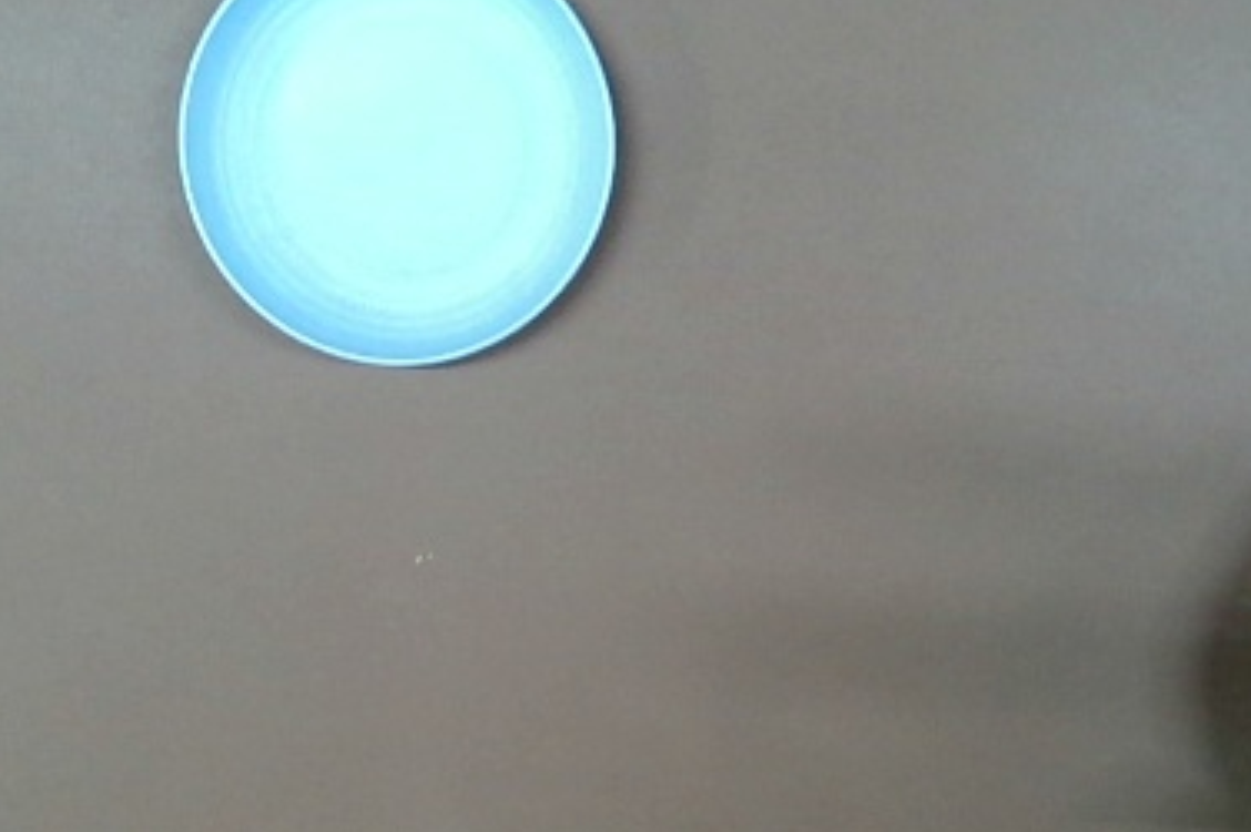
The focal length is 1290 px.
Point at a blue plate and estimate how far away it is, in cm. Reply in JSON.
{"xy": [397, 141], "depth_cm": 59.4}
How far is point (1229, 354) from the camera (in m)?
0.61
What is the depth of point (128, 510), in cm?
63.6
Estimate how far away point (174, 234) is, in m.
0.61
